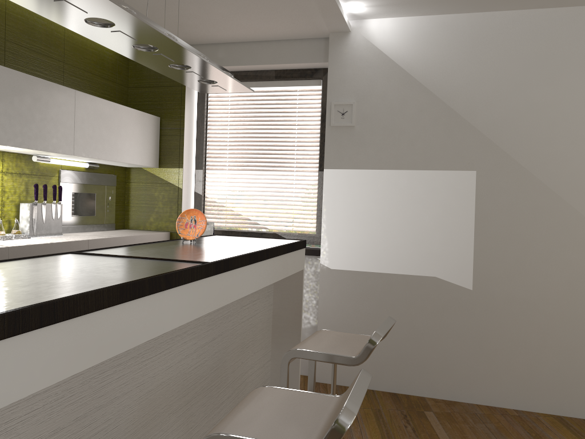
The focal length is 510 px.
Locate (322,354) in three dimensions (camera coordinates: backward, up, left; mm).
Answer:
(-2170, -579, -128)

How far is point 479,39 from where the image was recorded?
3.54 meters

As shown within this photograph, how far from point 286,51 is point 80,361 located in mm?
3289

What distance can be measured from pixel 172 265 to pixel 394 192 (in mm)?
2229

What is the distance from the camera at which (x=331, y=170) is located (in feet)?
12.6

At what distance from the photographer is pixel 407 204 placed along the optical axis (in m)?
3.70

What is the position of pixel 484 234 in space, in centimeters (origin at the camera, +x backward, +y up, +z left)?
(-356, -10, -135)

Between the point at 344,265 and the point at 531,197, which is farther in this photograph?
the point at 344,265

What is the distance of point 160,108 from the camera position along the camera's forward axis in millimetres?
4354

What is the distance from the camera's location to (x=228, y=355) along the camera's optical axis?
2721 mm

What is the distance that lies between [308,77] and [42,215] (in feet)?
7.42

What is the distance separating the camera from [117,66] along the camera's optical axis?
429cm

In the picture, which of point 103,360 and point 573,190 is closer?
point 103,360

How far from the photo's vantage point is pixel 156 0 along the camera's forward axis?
3318 millimetres

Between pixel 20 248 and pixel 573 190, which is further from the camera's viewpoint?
pixel 573 190

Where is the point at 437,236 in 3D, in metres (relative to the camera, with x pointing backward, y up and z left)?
(-3.64, -0.13, -1.04)

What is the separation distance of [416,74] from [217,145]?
178 centimetres

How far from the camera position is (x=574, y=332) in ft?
11.2

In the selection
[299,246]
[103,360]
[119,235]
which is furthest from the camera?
[119,235]

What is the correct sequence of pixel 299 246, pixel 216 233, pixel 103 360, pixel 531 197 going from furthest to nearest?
pixel 216 233 → pixel 531 197 → pixel 299 246 → pixel 103 360

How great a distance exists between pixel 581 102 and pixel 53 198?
3.60 metres

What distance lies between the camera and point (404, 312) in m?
3.72

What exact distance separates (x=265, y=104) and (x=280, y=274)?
1930 mm
